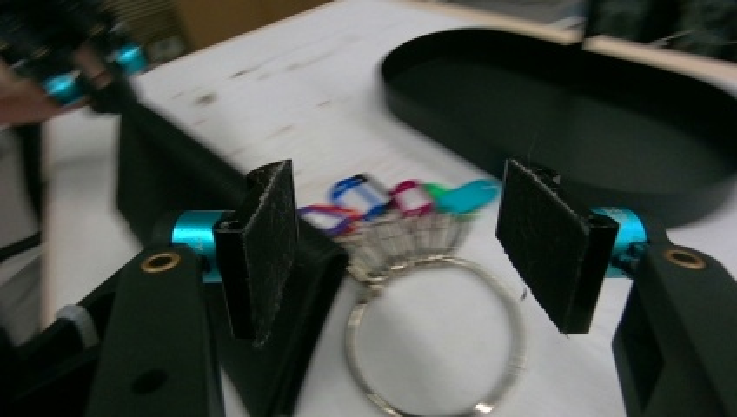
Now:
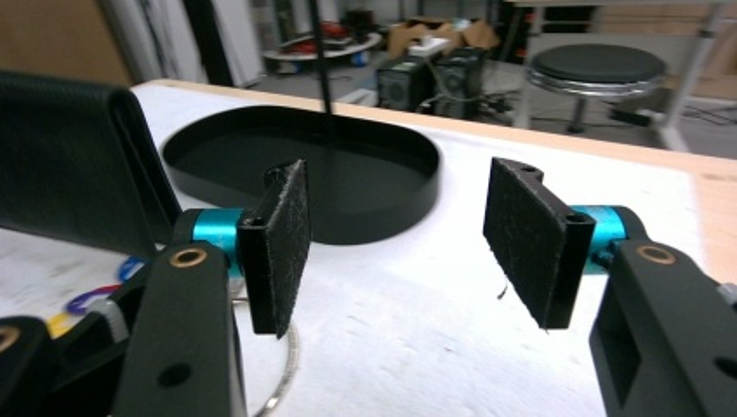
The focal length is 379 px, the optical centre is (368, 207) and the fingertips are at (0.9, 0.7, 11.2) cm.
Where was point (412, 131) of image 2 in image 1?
[708, 85]
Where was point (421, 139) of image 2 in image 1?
[722, 99]
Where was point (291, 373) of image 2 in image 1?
[518, 371]
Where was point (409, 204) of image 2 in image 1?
[696, 193]
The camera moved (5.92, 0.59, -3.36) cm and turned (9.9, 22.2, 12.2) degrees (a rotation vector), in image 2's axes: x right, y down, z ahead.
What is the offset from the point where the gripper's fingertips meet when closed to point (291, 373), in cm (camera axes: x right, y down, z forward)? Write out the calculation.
In image 1: (518, 371)
Lens distortion: small
Corrected for the turn = (518, 371) rotated by (-9.9, -22.2, -12.2) degrees = (408, 415)
Shift in x = 408 - 291 = 117 px
Pixels from centre = 408 - 368 = 40 px
Depth = (focal length × move right - pixels from centre × move ahead) / shift = (379 × 5.92 - 40 × (-3.36)) / 117 = (2243.68 - (-134.4)) / 117 = 2378.08 / 117 = 20.3 cm
Right of the camera = (x - centre x) × depth / focal length = (291 - 368) × 20.3 / 379 = -4.1 cm
Down from the camera = (y - centre y) × depth / focal length = (373 - 207) × 20.3 / 379 = 8.9 cm
From the fingertips = (right, down, depth) - fingertips = (-4.1, 8.9, 20.3) - (0.9, 0.7, 11.2) = (-5.0, 8.2, 9.1) cm
Would closing now pinch that exact spot? no
